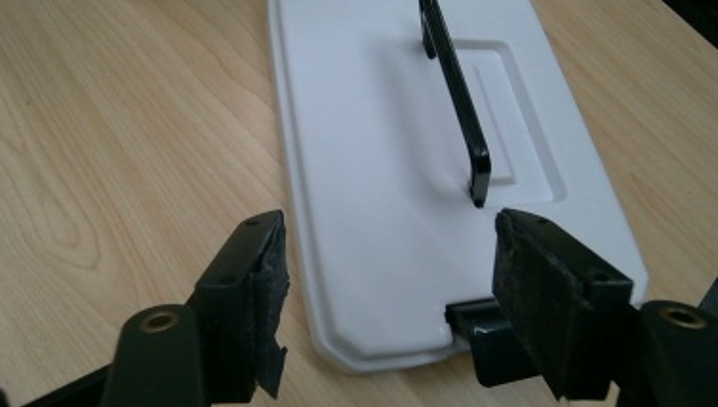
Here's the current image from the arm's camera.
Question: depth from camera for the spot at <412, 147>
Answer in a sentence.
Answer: The camera is separated from the spot at <412, 147> by 8.5 in.

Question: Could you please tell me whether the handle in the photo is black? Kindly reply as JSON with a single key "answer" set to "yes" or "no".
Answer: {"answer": "yes"}

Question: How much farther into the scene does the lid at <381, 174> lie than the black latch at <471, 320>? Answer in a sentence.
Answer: Compared with the black latch at <471, 320>, the lid at <381, 174> is farther from the lens by 1.3 in.

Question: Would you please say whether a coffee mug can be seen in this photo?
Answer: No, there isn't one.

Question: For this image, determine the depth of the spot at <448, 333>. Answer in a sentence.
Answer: The spot at <448, 333> appears at a camera distance of 7.0 in.

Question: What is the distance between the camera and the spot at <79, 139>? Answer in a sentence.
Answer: Relative to the camera, the spot at <79, 139> sits at a depth of 8.0 in.

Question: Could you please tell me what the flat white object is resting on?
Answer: A light wood-grain surface.

